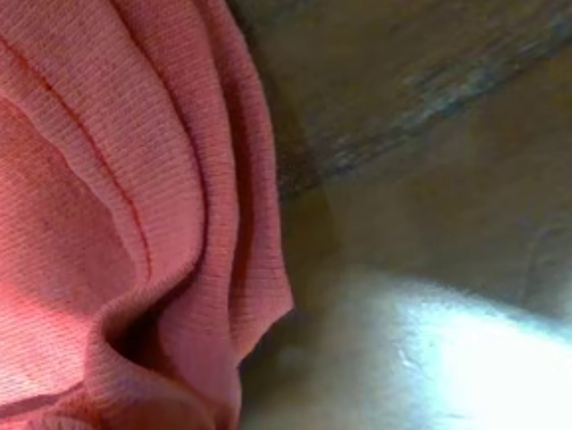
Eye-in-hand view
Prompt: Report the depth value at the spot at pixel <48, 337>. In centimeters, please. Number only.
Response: 8.8

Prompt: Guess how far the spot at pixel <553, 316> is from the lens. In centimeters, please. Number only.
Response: 7.9

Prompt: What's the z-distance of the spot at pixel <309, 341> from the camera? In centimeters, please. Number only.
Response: 8.6

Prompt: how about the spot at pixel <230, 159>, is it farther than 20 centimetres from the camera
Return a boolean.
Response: False

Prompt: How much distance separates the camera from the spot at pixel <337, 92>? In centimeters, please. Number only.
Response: 7.0

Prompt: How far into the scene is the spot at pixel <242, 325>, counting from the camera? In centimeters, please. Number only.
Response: 8.3

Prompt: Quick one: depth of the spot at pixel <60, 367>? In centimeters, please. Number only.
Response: 9.1

